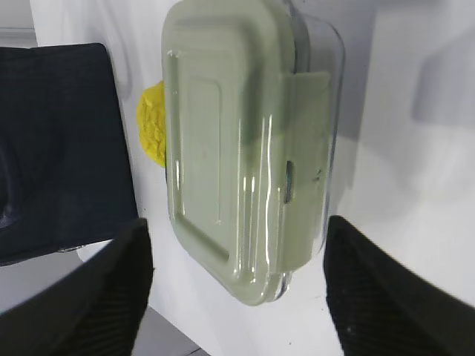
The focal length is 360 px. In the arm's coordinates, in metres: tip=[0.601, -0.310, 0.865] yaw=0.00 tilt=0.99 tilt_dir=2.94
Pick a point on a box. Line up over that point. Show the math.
Box: at (245, 148)
Spot straight below the gripper: (390, 192)
Gap right in the picture ≈ -0.028 m
Gap up in the picture ≈ 0.023 m
Picture right, in the arm's axes = (cos(yaw), sin(yaw)) = (cos(0.00), sin(0.00)) = (1.000, 0.000)
Picture up, in the arm's axes = (-sin(yaw), cos(yaw)) = (0.000, 1.000)
Move = gap right × picture right + gap up × picture up = -0.028 × (1.000, 0.000) + 0.023 × (0.000, 1.000) = (-0.028, 0.023) m
Target = tip + move = (0.601, -0.310) + (-0.028, 0.023) = (0.573, -0.287) m
Length of the move = √((-0.028)² + 0.023²) = 0.036 m
Lined up already (within 0.02 m)? 0.036 ≥ 0.02, so no
